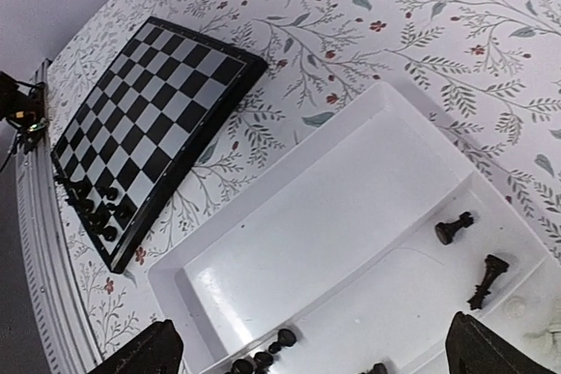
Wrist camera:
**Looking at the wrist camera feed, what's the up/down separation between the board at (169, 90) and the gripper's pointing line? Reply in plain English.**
That's 2.2 cm up, gripper frame.

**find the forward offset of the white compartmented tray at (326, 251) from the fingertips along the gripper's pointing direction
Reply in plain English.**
14.1 cm along the approach axis.

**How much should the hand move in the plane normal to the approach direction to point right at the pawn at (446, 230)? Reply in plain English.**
Go 9.9 cm right and 4.4 cm down.

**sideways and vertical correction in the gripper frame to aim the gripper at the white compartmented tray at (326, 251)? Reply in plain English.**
It's 1.5 cm right and 7.7 cm down.

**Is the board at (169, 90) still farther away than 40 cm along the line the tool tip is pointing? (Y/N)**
N

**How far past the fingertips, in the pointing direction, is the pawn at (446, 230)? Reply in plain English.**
Approximately 11.8 cm.

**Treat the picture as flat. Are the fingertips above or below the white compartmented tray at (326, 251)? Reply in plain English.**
The fingertips appear below the white compartmented tray at (326, 251) in the picture.

